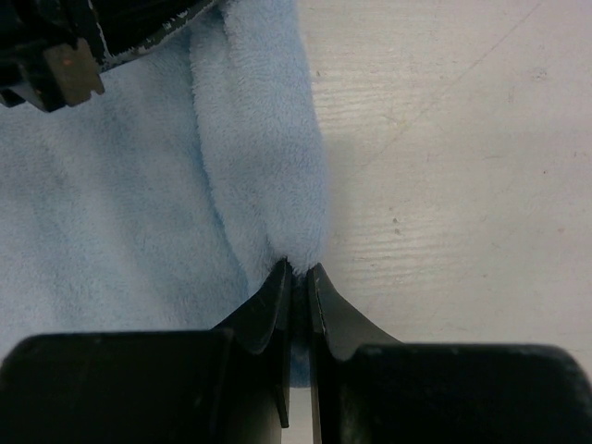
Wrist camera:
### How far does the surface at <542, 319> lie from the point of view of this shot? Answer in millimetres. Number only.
168

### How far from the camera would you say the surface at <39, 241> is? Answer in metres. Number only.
0.149

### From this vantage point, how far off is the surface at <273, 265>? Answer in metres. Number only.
0.143

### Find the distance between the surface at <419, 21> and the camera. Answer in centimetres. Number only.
14.1

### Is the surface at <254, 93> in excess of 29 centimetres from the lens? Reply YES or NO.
NO.

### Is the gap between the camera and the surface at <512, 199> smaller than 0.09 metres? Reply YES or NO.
NO.

